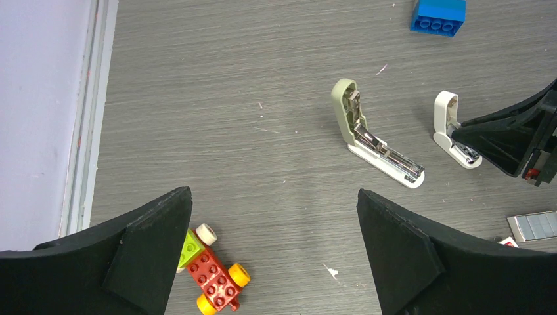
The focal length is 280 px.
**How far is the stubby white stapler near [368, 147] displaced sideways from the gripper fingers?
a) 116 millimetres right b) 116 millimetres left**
a) 116 millimetres right

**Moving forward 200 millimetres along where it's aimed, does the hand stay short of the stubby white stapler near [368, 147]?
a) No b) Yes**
a) No

